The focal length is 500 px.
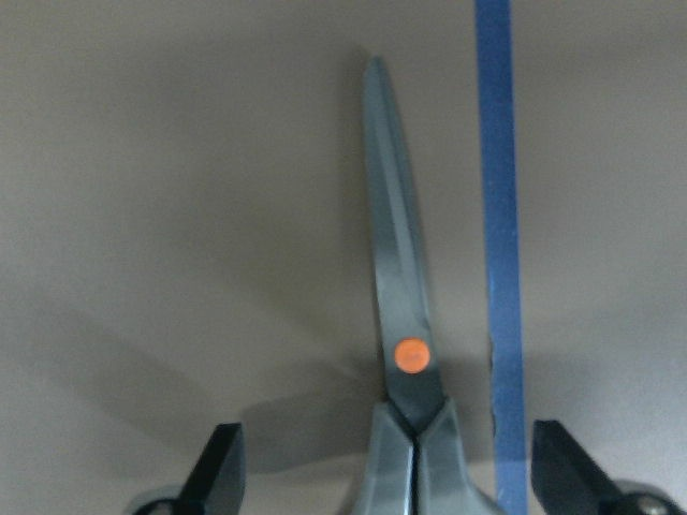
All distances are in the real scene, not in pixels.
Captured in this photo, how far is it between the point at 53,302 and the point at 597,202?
6.18 inches

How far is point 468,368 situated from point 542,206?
0.053 meters

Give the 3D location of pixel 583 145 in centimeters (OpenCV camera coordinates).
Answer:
(6.7, -3.2, 14.2)

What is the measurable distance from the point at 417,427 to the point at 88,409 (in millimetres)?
94

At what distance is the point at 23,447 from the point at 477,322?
136mm

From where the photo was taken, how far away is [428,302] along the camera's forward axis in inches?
5.73

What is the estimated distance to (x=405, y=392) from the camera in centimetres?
14.3

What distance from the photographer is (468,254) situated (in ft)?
0.473

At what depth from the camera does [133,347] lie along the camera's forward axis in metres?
0.140

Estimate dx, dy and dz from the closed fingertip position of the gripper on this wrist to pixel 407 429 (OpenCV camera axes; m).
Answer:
(0.005, -0.008, -0.017)

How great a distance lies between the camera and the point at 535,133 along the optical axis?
14.1cm

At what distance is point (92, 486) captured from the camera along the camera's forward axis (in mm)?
145

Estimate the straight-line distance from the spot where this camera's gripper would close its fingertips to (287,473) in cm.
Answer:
3.3

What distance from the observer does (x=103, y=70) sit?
129 millimetres

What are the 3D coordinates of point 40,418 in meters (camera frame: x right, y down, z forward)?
(-0.088, 0.046, 0.141)

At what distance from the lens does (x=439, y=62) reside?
13.6 cm

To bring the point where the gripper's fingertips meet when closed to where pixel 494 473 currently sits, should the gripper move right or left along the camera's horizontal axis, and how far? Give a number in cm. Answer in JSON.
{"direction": "right", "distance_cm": 3.4}

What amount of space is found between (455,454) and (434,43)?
0.117m

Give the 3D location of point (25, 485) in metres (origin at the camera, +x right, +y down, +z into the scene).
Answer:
(-0.094, 0.067, 0.143)

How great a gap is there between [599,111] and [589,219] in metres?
0.031

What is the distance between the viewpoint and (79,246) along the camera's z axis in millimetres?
135
